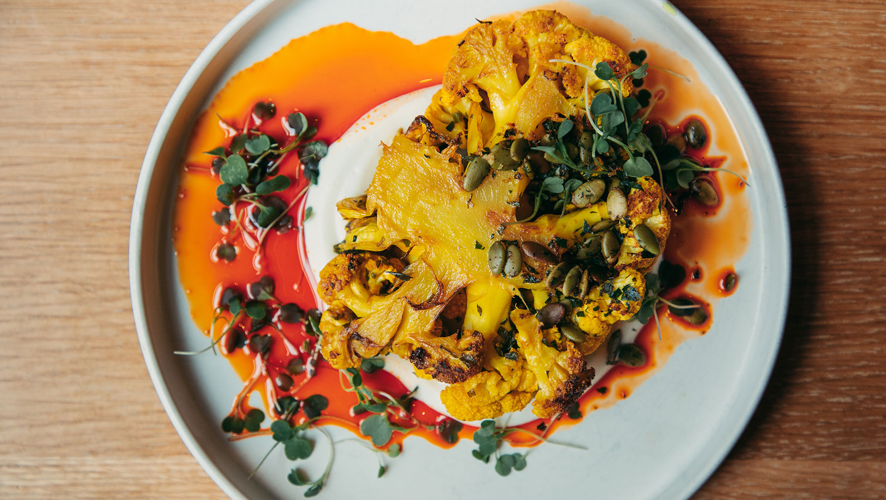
Q1. Distance of the roasted cauliflower steak from the lens (inches)?
A1. 8.0

Q2. How far from the camera would you say the cauliflower floret seen at (522, 76) is (inches)?
A2. 8.6

Q3. Compared with the microgreen sprout seen at (492, 447), is point (482, 47) farther from the camera?
A3. No.

